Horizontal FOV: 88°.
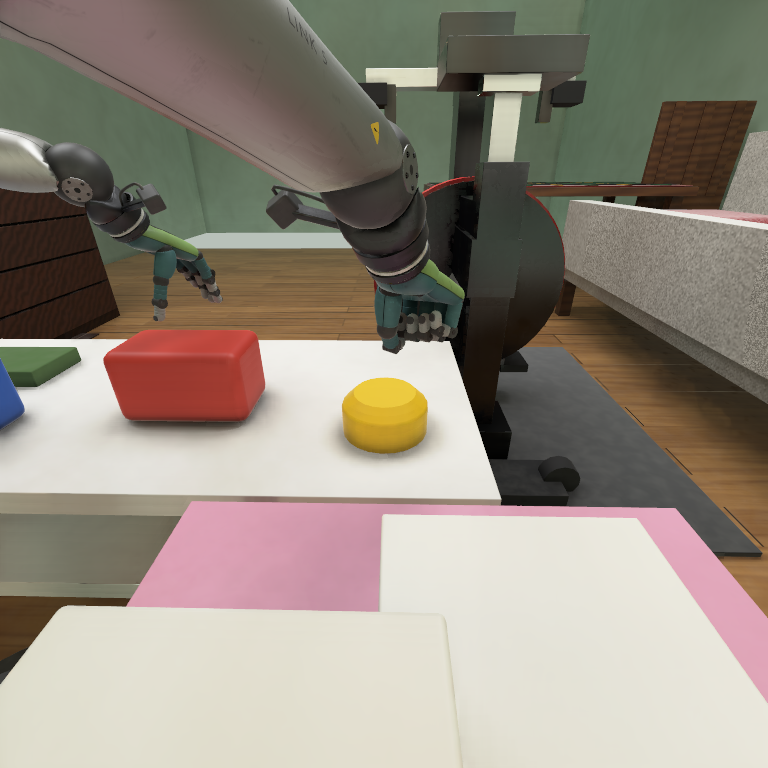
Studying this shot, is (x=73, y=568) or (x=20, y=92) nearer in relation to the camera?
(x=73, y=568)

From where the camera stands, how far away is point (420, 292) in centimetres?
37.0

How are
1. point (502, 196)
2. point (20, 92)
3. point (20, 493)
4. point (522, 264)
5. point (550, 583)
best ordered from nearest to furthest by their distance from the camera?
point (550, 583), point (20, 493), point (502, 196), point (522, 264), point (20, 92)

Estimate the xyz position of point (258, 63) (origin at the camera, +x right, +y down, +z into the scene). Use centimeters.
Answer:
(-4.6, -11.7, 14.5)

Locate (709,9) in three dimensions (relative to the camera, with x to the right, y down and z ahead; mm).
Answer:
(2381, -2740, 2905)

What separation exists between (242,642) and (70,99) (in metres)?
5.146

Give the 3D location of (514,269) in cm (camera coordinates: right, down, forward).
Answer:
(31.8, -27.9, 96.7)

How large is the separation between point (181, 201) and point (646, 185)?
17.871 feet

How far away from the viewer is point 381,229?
306 mm

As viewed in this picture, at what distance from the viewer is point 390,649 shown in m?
0.092

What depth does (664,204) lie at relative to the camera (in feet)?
8.342

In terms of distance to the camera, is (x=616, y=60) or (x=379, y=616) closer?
(x=379, y=616)

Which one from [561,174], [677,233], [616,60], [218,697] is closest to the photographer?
[218,697]

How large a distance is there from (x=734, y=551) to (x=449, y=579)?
1.113 m

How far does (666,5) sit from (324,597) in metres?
5.159

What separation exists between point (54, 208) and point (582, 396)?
2.687m

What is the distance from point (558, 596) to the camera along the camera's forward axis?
0.189 m

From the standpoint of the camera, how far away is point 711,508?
3.433 feet

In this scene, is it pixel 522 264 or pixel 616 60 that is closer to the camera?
pixel 522 264

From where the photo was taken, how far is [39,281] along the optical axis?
1.948m

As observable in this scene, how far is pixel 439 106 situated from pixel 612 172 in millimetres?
2516

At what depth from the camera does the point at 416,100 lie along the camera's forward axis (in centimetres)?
530.8

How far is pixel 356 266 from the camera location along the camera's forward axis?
3.875m
